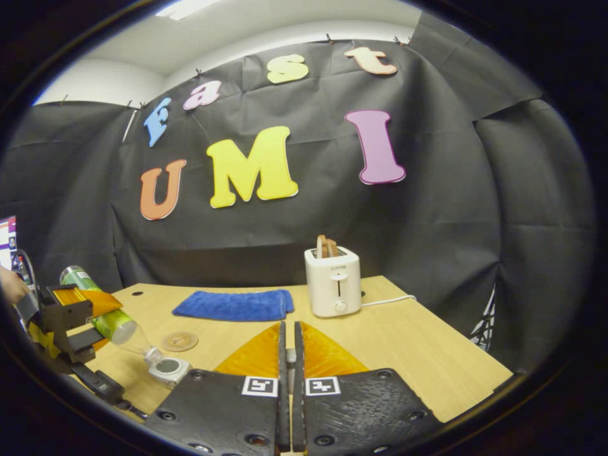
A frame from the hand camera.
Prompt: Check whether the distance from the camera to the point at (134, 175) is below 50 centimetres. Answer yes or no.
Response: No.

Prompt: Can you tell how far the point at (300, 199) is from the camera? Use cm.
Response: I'd estimate 66.8 centimetres.

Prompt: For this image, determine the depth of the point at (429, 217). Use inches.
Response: The depth is 21.7 inches.

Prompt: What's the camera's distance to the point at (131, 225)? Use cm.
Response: That's 77.5 centimetres.

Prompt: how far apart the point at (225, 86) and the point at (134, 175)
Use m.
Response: About 0.752 metres apart.

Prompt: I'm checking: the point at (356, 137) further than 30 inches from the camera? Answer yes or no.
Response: No.

